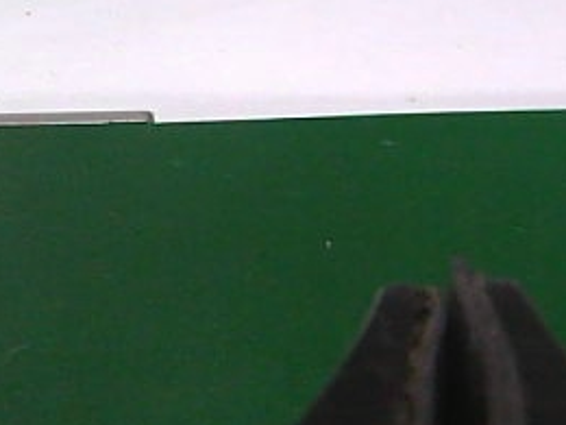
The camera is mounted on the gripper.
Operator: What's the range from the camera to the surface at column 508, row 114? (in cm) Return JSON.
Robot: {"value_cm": 38.2}
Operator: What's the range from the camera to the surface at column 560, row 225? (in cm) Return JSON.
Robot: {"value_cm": 35.3}
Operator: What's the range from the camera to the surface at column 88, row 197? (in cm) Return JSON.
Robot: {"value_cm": 35.9}
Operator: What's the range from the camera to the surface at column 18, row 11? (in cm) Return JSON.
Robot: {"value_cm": 50.4}
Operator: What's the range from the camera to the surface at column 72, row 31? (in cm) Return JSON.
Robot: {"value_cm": 49.9}
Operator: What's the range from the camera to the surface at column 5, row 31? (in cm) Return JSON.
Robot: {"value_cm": 49.7}
